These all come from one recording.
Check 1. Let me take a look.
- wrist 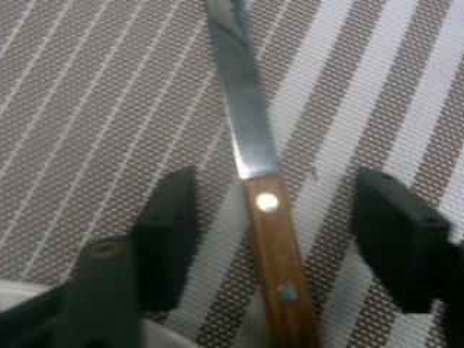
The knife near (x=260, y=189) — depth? roughly 9.1 centimetres
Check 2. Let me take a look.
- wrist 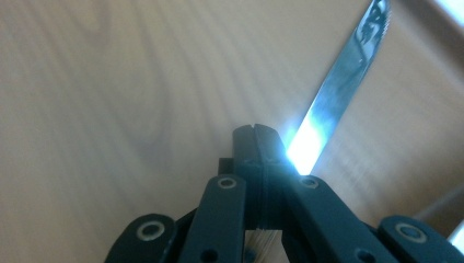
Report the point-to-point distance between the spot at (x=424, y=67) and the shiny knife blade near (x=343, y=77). roughly 3.9 centimetres
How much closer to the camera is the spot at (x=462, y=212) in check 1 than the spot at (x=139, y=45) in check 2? 2.4 centimetres
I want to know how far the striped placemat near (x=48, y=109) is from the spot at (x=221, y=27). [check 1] roughly 7.1 centimetres
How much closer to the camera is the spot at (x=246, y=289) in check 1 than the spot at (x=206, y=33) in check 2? 2.2 centimetres
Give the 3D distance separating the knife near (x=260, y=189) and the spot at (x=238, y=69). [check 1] roughly 4.9 centimetres
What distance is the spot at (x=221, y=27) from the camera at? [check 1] roughly 11.8 centimetres
